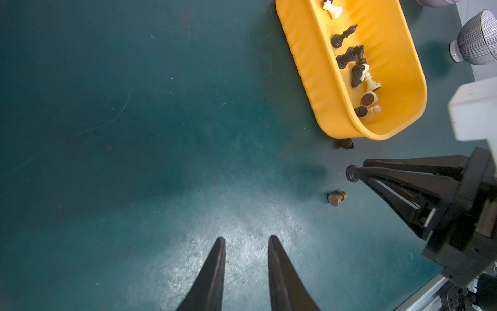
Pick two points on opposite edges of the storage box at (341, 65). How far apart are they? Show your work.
Real size ≈ 16.5 cm
Opposite edges: (301, 80), (412, 41)
Apparent size = sqrt((412 - 301)^2 + (80 - 41)^2) = 118 px
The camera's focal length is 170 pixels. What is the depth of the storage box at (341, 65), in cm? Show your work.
Depth = focal length * real size / apparent size = 170 * 16.5 / 118 = 23.8 cm
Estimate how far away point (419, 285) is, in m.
0.293
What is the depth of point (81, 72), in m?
0.156
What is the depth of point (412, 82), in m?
0.248
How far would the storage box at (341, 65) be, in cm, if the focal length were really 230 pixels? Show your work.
Depth = focal length * real size / apparent size = 230 * 16.5 / 118 = 32.2 cm
